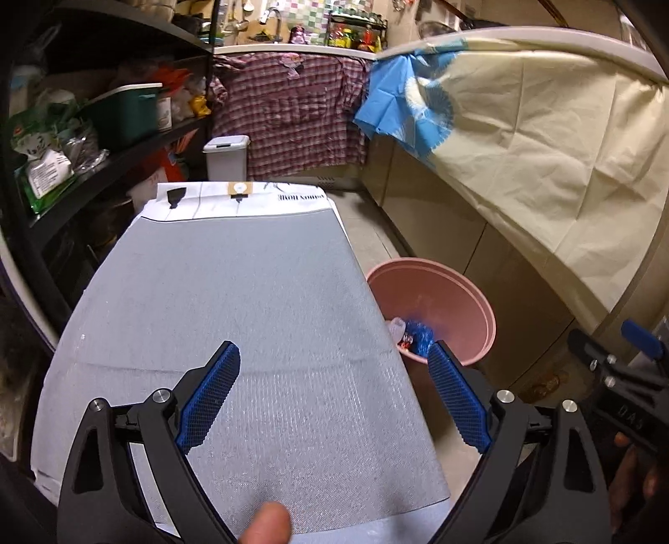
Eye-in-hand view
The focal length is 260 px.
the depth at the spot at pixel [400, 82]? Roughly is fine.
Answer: approx. 0.73 metres
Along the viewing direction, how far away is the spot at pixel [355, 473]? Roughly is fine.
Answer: approx. 0.17 metres
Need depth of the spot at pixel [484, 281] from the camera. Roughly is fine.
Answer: approx. 0.52 metres
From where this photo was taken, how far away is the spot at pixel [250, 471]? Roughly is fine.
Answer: approx. 0.16 metres
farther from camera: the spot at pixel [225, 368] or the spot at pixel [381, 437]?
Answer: the spot at pixel [381, 437]
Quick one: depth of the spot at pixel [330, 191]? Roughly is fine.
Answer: approx. 1.45 metres
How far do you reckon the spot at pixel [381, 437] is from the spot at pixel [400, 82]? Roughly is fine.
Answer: approx. 1.01 metres
